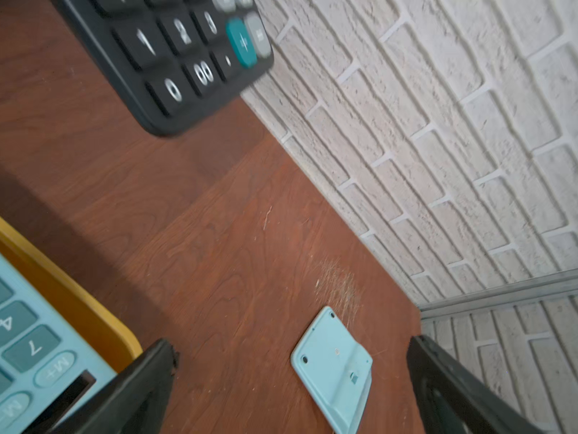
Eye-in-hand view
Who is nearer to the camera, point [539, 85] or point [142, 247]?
point [142, 247]
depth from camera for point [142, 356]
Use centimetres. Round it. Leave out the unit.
8
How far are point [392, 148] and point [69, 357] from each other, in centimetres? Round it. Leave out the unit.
57
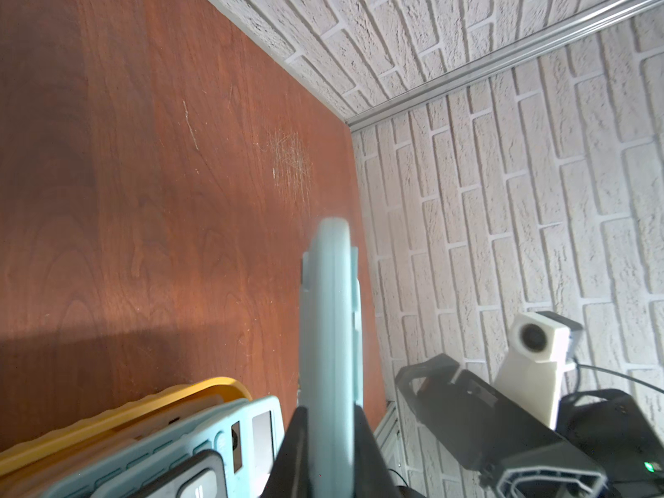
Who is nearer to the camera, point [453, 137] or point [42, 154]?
point [42, 154]
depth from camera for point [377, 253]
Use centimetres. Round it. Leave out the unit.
77
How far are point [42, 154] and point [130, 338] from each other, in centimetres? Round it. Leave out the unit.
15
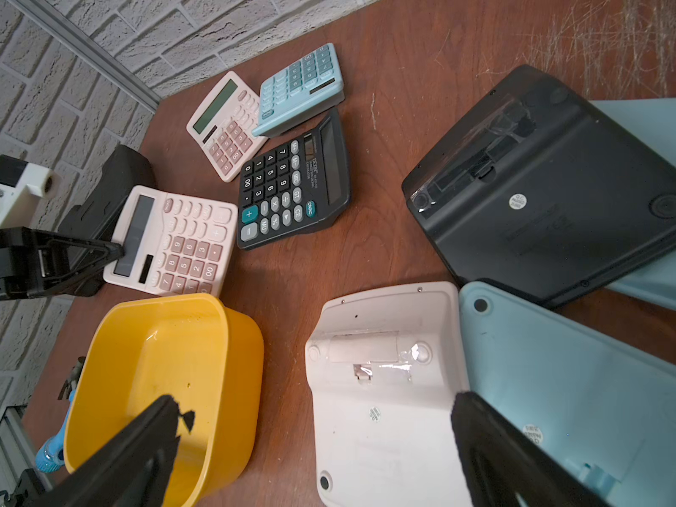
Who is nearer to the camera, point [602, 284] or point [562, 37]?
point [602, 284]
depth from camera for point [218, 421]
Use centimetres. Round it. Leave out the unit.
22
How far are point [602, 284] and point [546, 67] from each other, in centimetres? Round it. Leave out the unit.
18
